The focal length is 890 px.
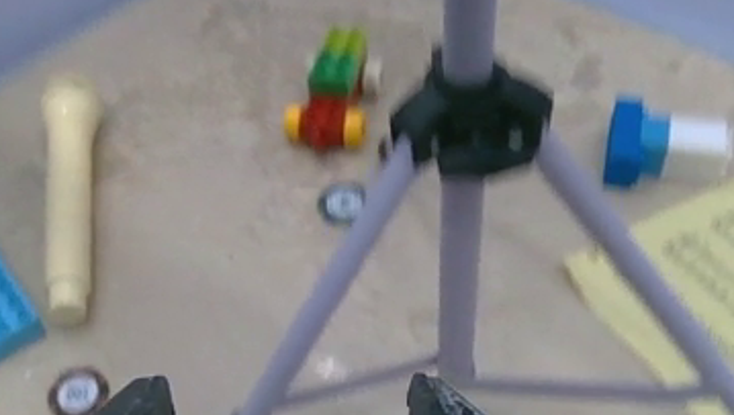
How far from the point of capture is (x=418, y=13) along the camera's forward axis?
0.82m

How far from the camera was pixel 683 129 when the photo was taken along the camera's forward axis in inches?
25.66

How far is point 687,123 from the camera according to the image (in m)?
0.66

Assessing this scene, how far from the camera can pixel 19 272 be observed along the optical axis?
0.63m

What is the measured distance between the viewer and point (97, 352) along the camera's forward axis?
1.882 ft

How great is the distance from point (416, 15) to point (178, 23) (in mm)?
219

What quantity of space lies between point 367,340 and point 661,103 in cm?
32.0

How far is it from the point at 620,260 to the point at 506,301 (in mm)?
218

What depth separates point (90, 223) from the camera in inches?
25.04

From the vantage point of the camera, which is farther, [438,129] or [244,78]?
[244,78]

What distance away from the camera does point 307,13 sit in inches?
32.84

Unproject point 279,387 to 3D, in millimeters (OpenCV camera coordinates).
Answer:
(-39, 79, 385)

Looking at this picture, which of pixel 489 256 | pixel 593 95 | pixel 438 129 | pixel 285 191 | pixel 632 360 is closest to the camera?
pixel 438 129

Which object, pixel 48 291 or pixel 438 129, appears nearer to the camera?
pixel 438 129

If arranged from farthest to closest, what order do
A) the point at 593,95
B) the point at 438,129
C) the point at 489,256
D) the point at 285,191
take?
the point at 593,95 → the point at 285,191 → the point at 489,256 → the point at 438,129

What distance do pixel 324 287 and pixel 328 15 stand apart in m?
0.50

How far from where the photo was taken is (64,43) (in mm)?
822

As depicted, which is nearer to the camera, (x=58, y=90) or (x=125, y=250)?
(x=125, y=250)

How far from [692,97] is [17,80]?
0.57 metres

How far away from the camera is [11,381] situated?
0.56 meters

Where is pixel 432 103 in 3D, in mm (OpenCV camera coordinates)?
(24, -39, 346)

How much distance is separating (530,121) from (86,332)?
0.37m

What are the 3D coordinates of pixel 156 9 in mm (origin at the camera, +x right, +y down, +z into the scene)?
(-203, -188, 852)
